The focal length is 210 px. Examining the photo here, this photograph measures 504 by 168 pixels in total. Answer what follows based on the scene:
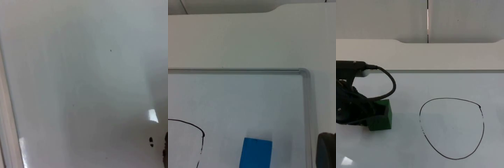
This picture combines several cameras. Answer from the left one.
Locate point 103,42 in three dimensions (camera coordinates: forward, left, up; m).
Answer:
(0.133, -0.012, 0.026)

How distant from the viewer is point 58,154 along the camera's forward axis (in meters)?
0.130

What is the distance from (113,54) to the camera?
133 mm

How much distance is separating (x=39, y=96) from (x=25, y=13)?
54mm

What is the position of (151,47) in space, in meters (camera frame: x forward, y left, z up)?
(0.133, -0.042, 0.023)

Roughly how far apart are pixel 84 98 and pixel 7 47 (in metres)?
0.058

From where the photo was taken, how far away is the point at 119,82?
0.430 feet

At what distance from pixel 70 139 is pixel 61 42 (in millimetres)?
61

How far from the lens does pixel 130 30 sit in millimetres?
134

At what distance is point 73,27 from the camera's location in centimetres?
13.8

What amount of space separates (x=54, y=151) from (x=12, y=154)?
0.025 m

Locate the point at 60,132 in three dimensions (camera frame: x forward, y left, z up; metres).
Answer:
(0.131, 0.014, -0.030)

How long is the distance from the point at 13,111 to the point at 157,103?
0.088 m

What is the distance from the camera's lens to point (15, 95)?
13.6 cm

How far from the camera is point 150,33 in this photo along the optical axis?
5.24 inches

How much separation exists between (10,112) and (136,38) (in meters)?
0.090

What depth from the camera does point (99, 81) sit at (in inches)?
5.18

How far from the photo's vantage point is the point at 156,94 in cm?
13.0
